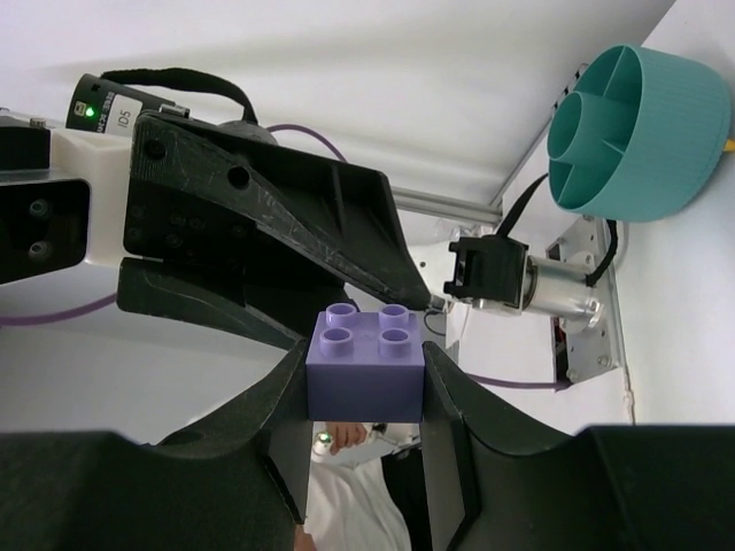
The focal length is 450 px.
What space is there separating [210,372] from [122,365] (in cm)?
43.9

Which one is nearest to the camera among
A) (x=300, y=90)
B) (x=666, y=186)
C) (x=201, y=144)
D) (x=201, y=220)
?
(x=201, y=144)

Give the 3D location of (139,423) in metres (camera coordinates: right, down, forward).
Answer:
(-1.138, 0.683, 2.156)

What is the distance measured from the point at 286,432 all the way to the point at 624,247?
1.611 feet

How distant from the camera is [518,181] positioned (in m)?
0.787

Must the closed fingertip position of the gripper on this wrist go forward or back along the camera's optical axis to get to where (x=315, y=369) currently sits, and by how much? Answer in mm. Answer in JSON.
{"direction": "back", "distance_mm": 28}

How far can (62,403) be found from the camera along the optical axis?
7.017 ft

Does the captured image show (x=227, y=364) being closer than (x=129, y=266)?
No

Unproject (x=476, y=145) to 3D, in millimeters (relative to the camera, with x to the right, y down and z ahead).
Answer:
(182, -248, 822)

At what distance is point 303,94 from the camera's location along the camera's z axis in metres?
0.767

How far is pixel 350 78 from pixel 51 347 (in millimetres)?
2328

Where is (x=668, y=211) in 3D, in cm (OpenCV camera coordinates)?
(25.9, -6.1, 39.5)

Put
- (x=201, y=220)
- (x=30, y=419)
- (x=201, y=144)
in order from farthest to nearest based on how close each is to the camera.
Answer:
(x=30, y=419) > (x=201, y=220) > (x=201, y=144)

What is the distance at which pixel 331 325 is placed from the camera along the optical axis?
5.33 inches

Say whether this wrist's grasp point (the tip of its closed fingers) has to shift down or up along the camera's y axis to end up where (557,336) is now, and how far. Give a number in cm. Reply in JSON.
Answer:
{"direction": "down", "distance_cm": 5.0}

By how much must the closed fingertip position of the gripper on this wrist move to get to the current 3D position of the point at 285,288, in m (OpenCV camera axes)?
(-0.038, -0.018, 0.054)

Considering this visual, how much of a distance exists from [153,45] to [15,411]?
84.58 inches

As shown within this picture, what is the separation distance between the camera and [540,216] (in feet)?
2.241

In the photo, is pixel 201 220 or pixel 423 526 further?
pixel 423 526

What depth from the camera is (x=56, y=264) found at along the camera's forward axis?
0.610 feet

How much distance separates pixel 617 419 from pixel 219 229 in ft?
1.382

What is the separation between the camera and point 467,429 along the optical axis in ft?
0.247

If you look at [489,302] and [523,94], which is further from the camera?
[523,94]

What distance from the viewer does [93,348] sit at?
7.560ft

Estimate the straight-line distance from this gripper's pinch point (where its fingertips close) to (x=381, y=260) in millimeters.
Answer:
29

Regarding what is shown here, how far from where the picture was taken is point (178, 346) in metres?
2.390

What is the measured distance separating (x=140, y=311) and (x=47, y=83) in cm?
89.0
